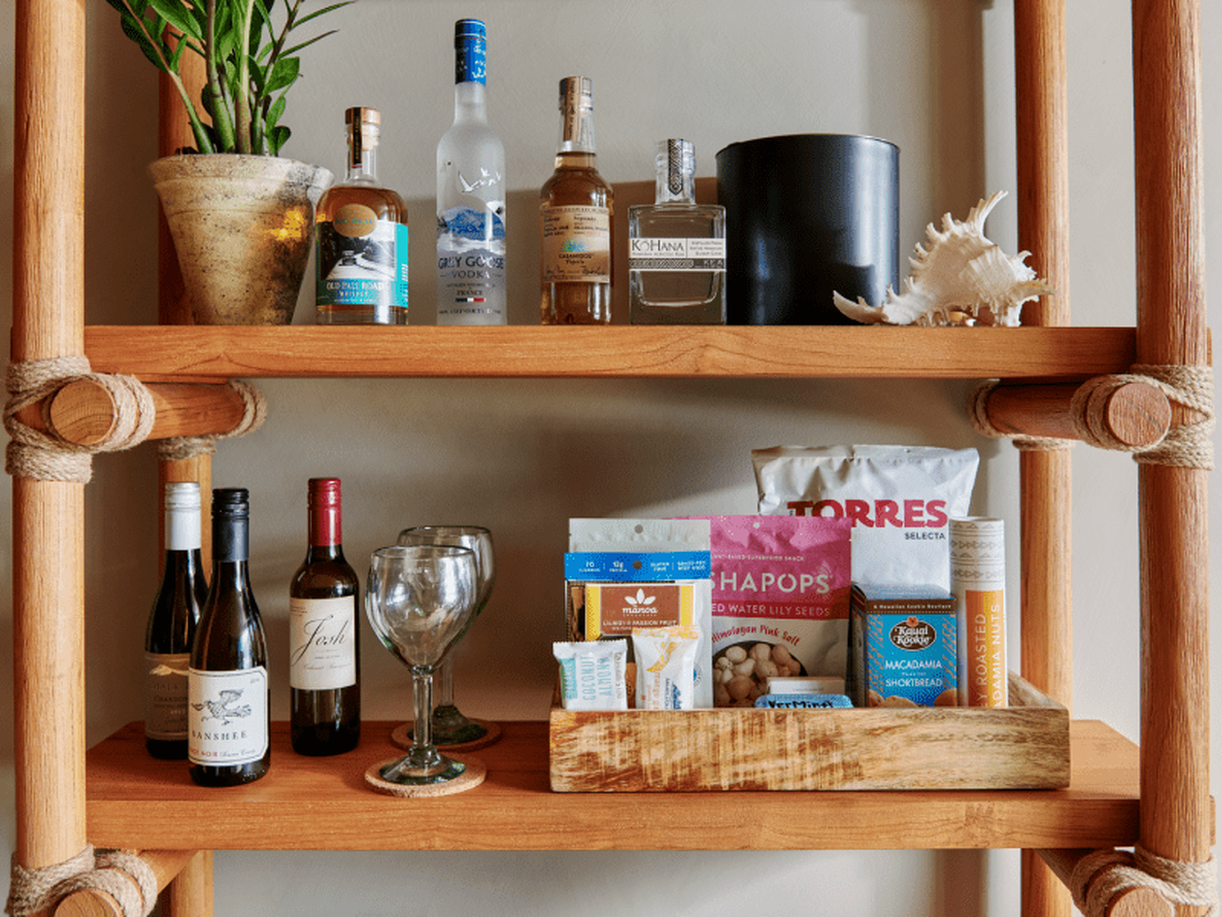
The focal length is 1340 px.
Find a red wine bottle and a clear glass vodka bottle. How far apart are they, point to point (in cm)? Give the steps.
Red wine bottle: pixel (229, 662), depth ≈ 113.7 cm
Clear glass vodka bottle: pixel (471, 197), depth ≈ 118.9 cm
Gap in the image plane ≈ 45.2 cm
Depth gap = 118.9 - 113.7 = 5.2 cm
Total distance = √(gap in the image plane² + depth gap²) = √(45.2² + 5.2²) = 45.5 cm
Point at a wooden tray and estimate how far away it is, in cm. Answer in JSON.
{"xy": [816, 746], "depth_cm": 105.6}
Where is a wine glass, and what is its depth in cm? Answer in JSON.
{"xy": [420, 638], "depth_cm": 108.0}
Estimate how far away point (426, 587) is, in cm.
107.0
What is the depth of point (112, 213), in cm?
131.5
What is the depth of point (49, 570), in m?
1.00
